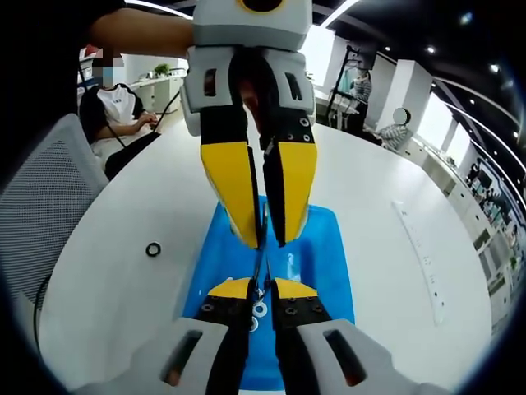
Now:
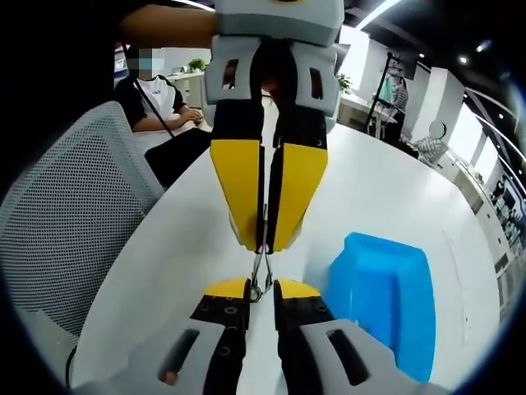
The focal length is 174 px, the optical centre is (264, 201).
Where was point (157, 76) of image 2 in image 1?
[118, 85]
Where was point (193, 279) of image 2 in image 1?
[115, 241]
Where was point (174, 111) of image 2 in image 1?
[134, 118]
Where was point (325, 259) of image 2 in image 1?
hidden
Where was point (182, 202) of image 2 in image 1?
[118, 188]
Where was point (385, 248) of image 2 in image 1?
hidden
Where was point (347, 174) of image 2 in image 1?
hidden
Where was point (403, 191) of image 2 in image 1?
[339, 167]
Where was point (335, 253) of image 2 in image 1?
hidden
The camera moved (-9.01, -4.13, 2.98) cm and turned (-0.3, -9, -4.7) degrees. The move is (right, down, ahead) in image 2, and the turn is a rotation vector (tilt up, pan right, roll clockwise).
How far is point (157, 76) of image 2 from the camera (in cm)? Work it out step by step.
Same point in image 1: (118, 85)
Lens distortion: too large to triangulate
Estimated depth ≈ 66.0 cm
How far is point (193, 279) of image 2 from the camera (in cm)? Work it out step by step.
Same point in image 1: (115, 241)
Lens distortion: too large to triangulate
Estimated depth ≈ 14.7 cm
